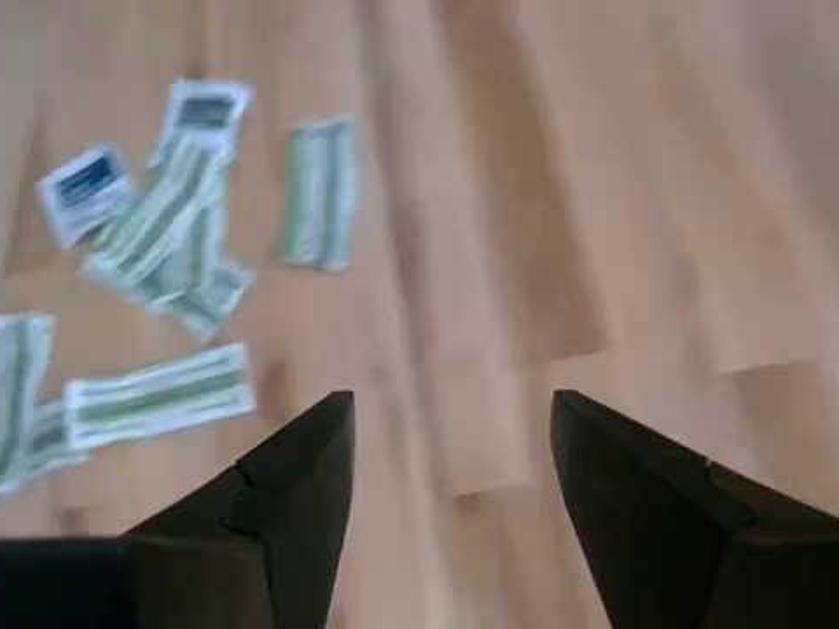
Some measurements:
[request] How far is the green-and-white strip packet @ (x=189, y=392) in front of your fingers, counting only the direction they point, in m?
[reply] roughly 0.15 meters
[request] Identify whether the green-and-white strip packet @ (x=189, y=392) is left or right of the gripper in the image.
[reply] left
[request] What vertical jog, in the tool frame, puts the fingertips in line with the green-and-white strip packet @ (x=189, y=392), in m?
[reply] 0.08 meters down
